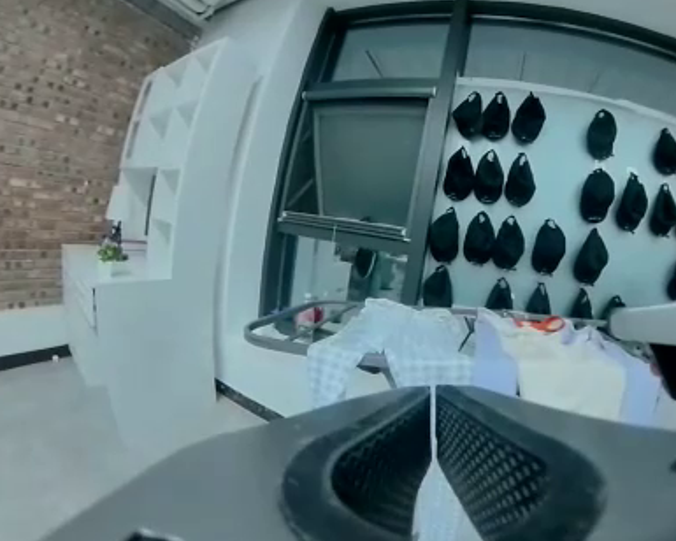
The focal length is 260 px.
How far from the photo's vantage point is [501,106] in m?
0.99

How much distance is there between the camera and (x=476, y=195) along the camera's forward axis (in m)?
1.13

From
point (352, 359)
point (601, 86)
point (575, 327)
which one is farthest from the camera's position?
point (601, 86)

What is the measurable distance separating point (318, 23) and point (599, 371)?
88.24 inches

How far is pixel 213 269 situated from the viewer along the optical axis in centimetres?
140.6

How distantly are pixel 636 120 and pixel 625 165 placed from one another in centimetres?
28.6

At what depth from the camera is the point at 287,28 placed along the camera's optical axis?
127.0 cm

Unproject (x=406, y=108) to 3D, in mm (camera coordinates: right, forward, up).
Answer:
(339, 1318, 926)

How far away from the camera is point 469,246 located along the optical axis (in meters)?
1.11

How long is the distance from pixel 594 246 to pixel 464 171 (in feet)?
2.33

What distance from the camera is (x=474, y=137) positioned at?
3.646 feet

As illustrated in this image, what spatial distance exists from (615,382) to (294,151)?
69.29 inches

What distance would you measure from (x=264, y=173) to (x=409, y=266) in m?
0.98

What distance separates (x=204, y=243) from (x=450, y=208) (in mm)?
1224

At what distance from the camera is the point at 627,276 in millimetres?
758

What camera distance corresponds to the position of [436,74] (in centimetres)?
125.2

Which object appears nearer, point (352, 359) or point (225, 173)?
point (352, 359)

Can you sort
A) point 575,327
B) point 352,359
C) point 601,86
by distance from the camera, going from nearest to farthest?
point 352,359
point 575,327
point 601,86

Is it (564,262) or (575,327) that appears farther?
(564,262)

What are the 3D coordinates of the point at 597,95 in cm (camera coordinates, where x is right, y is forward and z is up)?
(125.6, 75.4, 92.6)

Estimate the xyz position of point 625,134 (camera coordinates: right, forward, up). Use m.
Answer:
(1.347, 0.690, 0.684)

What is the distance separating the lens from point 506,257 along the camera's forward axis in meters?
1.01

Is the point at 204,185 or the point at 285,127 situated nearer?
the point at 204,185
